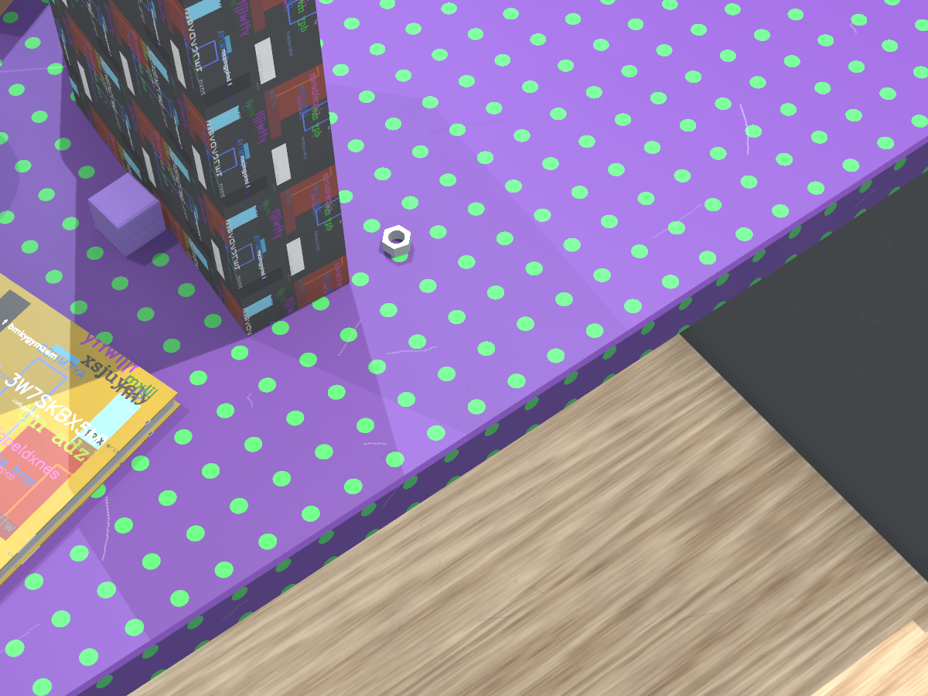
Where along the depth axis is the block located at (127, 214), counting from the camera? 105 cm
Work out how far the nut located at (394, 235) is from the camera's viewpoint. 106 cm
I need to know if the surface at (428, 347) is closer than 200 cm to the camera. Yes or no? Yes
